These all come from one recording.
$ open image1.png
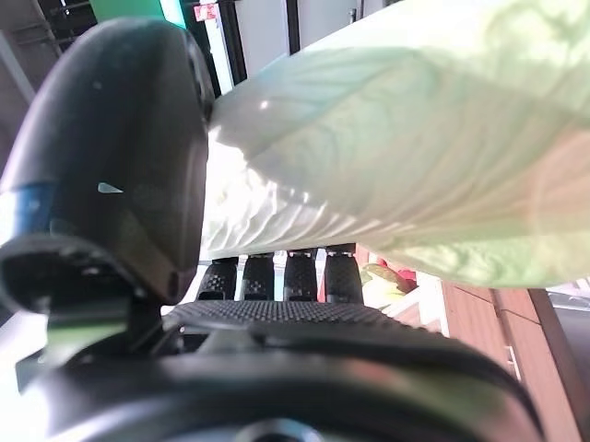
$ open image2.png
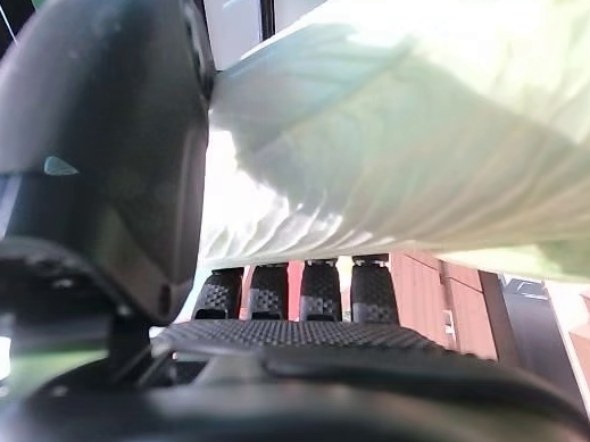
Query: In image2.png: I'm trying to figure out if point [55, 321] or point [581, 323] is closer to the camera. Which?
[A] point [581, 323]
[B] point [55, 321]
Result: B
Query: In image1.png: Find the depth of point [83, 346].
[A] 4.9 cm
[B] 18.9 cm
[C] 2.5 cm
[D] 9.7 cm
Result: A
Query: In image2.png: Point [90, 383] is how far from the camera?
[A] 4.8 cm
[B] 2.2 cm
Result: A
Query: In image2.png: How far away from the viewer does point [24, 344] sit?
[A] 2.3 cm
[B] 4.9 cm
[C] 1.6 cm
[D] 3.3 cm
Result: B
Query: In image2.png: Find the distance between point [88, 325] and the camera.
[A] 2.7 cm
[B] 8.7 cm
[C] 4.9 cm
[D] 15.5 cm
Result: C
